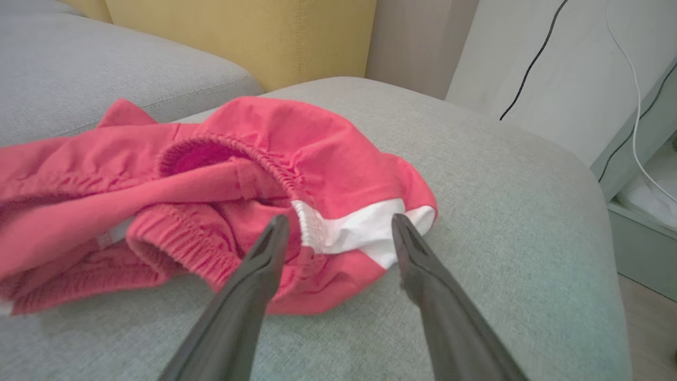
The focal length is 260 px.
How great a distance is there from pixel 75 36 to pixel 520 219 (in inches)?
36.04

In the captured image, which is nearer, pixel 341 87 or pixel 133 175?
pixel 133 175

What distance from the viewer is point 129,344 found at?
11.4 cm

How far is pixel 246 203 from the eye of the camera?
0.433 feet

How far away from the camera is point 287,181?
12.2 centimetres

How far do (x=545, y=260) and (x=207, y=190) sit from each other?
0.833ft

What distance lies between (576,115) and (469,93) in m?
0.312

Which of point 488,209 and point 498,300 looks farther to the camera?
point 488,209

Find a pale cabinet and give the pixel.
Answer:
(640, 211)

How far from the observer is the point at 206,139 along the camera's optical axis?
0.127 meters

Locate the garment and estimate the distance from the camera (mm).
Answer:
(222,174), 122 mm

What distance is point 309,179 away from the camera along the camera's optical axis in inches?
5.14

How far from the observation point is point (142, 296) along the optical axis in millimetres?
132

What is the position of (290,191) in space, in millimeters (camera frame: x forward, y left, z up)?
(120, 22, 5)

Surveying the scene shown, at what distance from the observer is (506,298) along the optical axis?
173 mm

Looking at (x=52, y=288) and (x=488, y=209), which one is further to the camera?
(x=488, y=209)

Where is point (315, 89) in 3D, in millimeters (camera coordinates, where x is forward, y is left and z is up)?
(442, 40, 194)

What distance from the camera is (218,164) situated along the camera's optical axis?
12.2cm

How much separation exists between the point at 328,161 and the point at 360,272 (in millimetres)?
57
